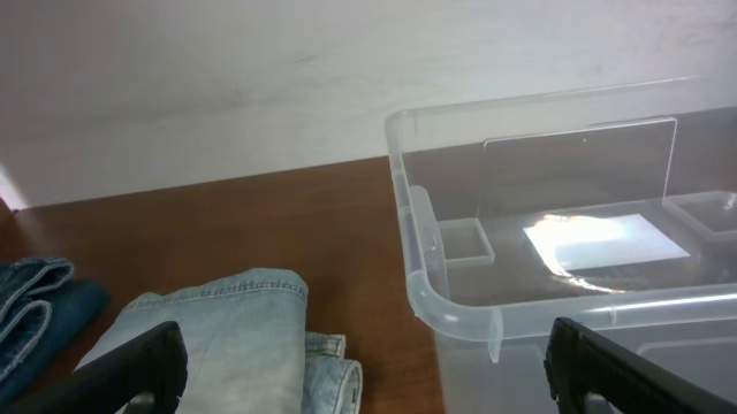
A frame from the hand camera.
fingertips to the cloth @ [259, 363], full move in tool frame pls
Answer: Left by 7.3 centimetres, then down by 13.1 centimetres, then forward by 10.6 centimetres.
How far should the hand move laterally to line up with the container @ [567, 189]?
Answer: Right by 20.9 centimetres.
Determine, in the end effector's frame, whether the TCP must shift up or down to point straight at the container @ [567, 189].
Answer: Down.
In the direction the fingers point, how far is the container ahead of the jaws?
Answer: Approximately 29.3 centimetres.
